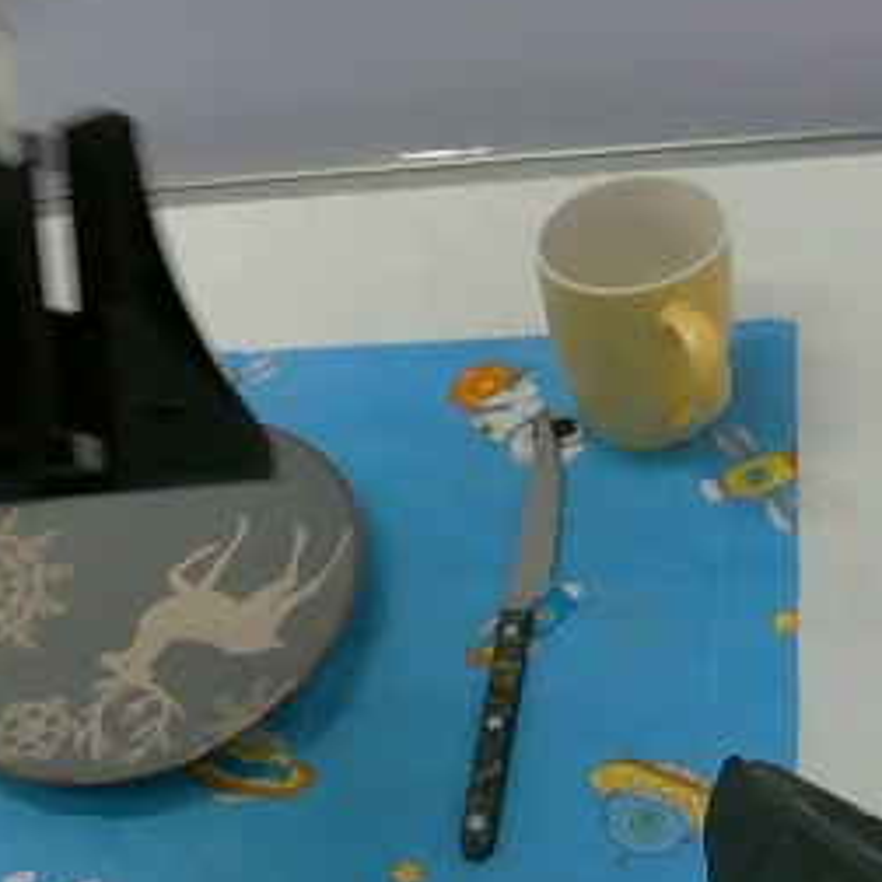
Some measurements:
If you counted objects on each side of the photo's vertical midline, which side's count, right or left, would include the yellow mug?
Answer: right
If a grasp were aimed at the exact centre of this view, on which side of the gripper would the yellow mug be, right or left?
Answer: right
